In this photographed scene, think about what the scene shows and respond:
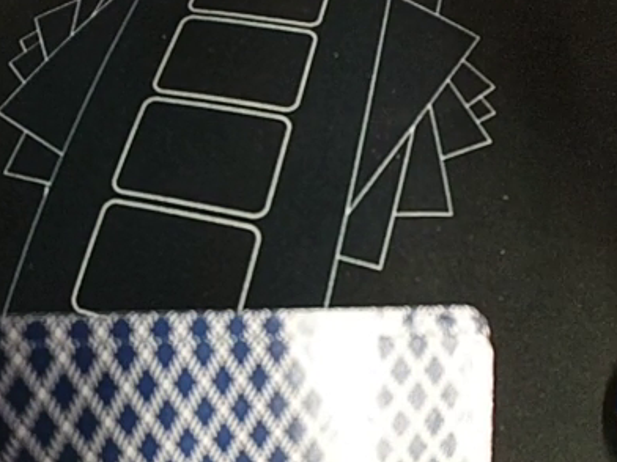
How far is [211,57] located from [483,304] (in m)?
0.110

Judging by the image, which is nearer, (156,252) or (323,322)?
(323,322)

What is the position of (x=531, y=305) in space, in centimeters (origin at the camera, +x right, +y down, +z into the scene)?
(6.0, 1.9, 13.3)

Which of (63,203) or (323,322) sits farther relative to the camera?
(63,203)

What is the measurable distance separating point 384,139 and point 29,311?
0.111m

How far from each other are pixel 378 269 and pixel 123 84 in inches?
3.82

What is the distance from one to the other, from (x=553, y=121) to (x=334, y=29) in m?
0.076

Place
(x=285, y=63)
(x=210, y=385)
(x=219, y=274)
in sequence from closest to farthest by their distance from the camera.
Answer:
(x=210, y=385) → (x=219, y=274) → (x=285, y=63)

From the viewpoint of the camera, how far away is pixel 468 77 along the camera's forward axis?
0.160 metres

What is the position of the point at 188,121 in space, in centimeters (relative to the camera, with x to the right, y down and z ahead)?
(-3.5, -3.3, 15.1)

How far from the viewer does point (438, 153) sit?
0.149m

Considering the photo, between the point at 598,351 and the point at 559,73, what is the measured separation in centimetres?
9.3

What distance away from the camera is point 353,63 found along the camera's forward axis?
16.0 cm

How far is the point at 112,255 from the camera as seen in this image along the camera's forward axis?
0.445 feet

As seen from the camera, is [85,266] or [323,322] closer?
[323,322]

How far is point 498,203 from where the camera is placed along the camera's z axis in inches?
5.67

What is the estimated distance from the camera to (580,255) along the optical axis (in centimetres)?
13.9

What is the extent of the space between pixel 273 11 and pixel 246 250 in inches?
3.36

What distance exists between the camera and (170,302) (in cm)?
13.1

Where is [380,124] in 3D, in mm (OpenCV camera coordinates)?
(21, -31, 152)

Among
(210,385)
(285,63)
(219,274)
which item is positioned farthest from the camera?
(285,63)

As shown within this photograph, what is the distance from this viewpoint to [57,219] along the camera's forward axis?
5.49 inches

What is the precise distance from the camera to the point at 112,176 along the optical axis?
144 mm
